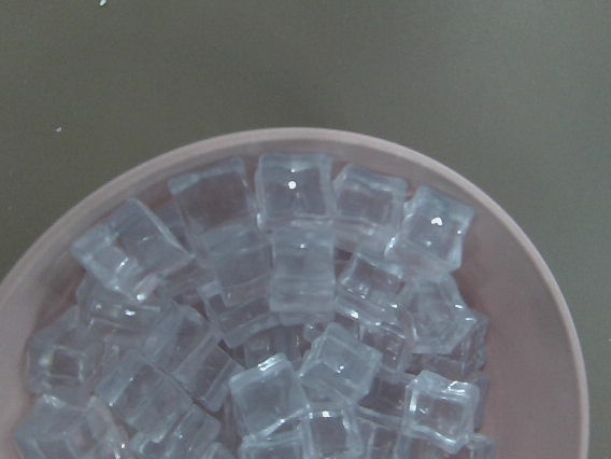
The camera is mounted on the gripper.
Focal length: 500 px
Input: What is the distance between the camera and the surface at (89, 252)? Answer in centimeters. Answer in JSON.
Output: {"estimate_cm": 14.9}
Input: From the camera, how far is the surface at (53, 266)? Answer in centimeters. Answer in JSON.
Output: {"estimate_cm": 14.8}
Input: Any idea how far the surface at (315, 347) is from the surface at (89, 252)? Answer in centimeters. Answer in JSON.
Output: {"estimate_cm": 8.7}
Input: 33 centimetres — is the surface at (374, 226) closer than that to the camera? Answer in JSON.
Output: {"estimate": true}
